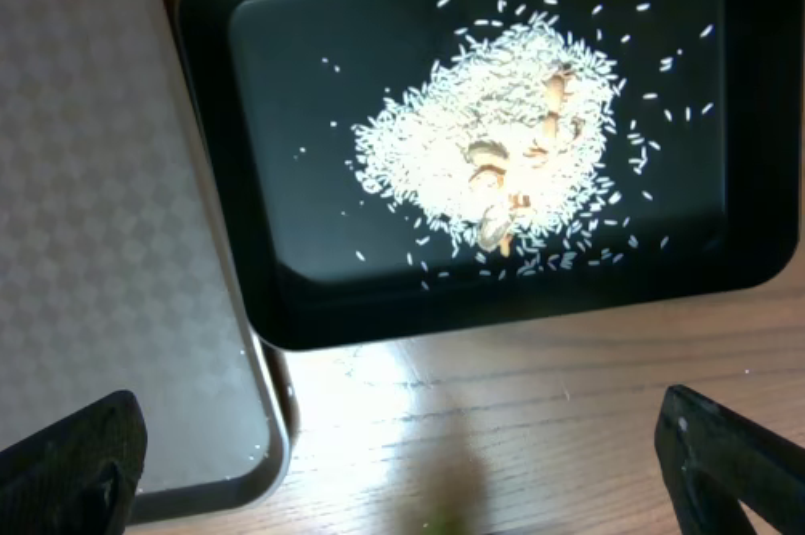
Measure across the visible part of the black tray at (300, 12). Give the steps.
True size ≈ 28.4 cm
Opposite edges: (210, 153), (799, 153)
Size in pixels = 799 − 210 = 589 px
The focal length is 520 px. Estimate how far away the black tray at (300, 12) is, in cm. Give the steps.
Distance = focal length × true size / size in pixels = 520 × 28.4 / 589 = 25.1 cm
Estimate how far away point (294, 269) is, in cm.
29.8
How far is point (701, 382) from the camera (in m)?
0.314
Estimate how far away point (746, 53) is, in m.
0.256
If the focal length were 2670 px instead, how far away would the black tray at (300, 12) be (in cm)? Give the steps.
Distance = focal length × true size / size in pixels = 2670 × 28.4 / 589 = 128.7 cm
